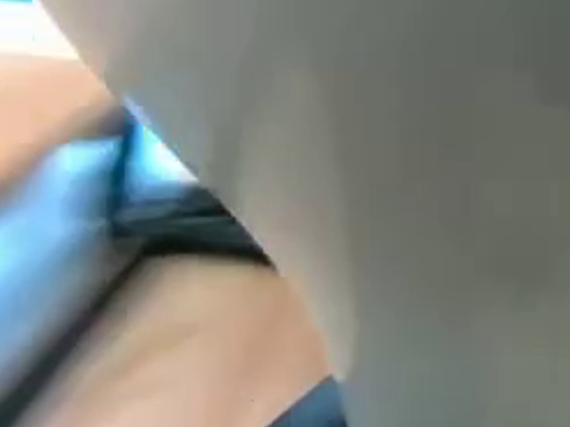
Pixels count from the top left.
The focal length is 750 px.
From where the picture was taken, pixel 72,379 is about 470 millimeters away.
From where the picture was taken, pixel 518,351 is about 59 millimeters away.
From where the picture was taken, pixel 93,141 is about 678 millimeters away.
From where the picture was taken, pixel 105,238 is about 588 millimeters away.
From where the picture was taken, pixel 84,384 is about 465 millimeters away.
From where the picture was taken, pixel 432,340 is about 61 millimeters away.
